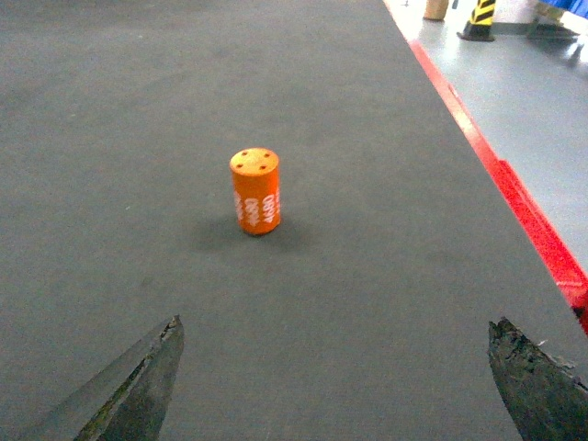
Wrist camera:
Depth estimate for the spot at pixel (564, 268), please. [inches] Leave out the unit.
14.5
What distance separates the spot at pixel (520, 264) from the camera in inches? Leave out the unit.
14.3
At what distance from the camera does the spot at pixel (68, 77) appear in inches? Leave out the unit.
26.5
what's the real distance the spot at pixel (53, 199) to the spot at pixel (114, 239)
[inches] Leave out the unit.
4.3
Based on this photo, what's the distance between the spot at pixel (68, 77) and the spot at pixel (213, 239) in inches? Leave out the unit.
21.1
